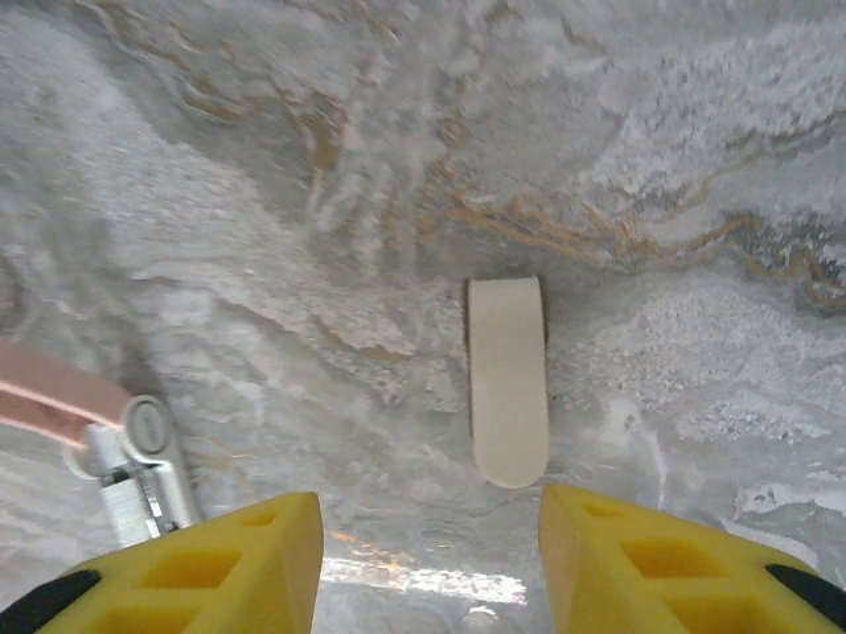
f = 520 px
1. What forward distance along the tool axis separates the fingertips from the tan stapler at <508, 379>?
60 millimeters.
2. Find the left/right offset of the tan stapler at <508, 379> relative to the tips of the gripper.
24 millimeters right.
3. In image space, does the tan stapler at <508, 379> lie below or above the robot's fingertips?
Above.
